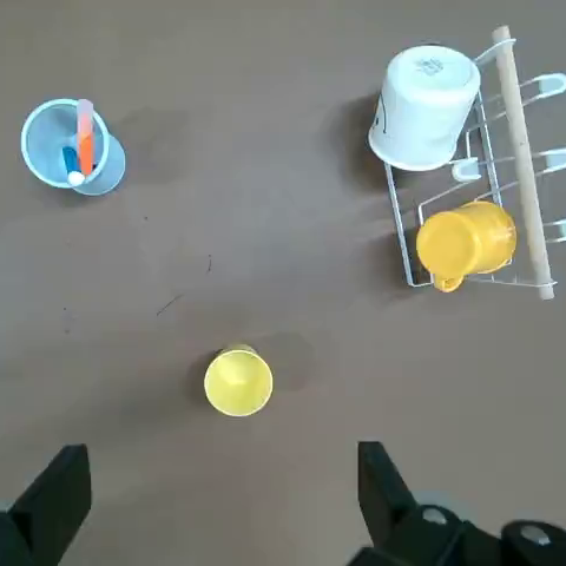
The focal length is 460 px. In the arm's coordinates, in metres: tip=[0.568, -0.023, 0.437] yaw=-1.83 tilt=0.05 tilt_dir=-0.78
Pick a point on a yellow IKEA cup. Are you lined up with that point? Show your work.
Yellow IKEA cup: pixel (238, 381)
Going straight down, the gripper lands at: (238, 304)
Gap right in the picture ≈ -0.001 m
Gap up in the picture ≈ -0.098 m
Picture right, in the arm's axes = (cos(yaw), sin(yaw)) = (cos(-1.83), sin(-1.83)) = (-0.256, -0.967)
Picture up, in the arm's axes = (-sin(yaw), cos(yaw)) = (0.967, -0.256)
Move = gap right · picture right + gap up · picture up = -0.001 · (-0.256, -0.967) + (-0.098) · (0.967, -0.256) = (-0.095, 0.026) m
New position = tip + move = (0.568, -0.023) + (-0.095, 0.026) = (0.473, 0.003) m
Length of the move = √((-0.095)² + 0.026²) = 0.098 m
Lined up (within 0.02 m)? 0.098 ≥ 0.02, so no
